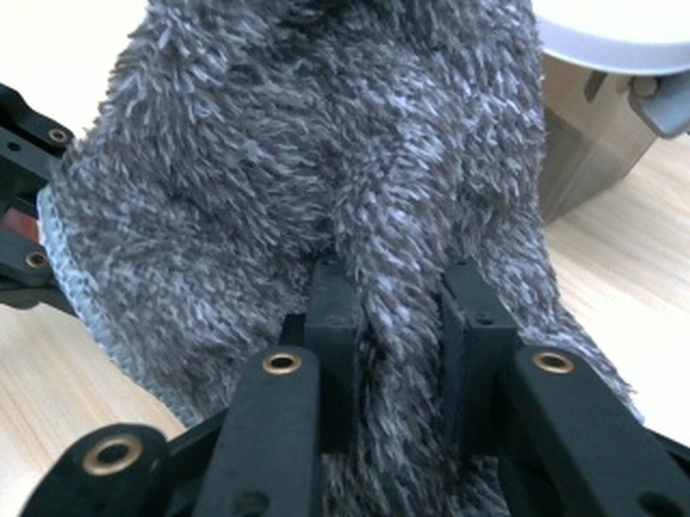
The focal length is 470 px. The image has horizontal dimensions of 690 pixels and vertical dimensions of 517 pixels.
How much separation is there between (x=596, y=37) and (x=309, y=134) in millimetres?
117

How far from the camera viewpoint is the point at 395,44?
9.4cm

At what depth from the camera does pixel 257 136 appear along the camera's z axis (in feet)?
0.301

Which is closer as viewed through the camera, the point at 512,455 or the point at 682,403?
the point at 512,455

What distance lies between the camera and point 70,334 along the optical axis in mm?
228

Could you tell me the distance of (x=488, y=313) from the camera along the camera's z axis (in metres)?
0.077

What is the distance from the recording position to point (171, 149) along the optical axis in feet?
0.297

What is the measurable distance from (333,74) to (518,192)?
47 mm

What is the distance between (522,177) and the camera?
10.1 centimetres

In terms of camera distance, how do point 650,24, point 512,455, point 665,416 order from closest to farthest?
point 512,455 → point 650,24 → point 665,416

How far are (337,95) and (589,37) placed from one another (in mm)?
109

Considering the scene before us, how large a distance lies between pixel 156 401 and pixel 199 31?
17.3cm

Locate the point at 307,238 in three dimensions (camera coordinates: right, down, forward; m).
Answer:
(-0.008, -0.004, 0.097)

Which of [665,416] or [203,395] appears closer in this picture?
[203,395]

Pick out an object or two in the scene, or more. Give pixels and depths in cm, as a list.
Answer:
- fuzzy grey cloth [324,141]: 9.3 cm

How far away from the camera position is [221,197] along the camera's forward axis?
95 millimetres

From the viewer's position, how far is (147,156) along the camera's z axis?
0.288 feet

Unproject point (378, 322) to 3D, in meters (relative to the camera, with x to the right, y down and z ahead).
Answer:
(0.006, 0.011, 0.084)
